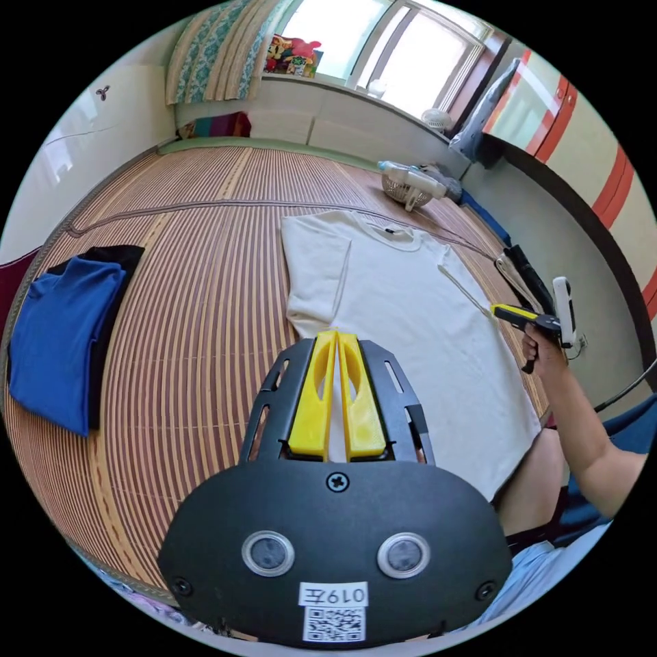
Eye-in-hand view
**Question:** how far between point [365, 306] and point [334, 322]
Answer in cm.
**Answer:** About 8.0 centimeters.

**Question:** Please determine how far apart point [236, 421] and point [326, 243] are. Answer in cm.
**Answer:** About 39.1 centimeters.

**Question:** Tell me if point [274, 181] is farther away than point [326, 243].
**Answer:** Yes.

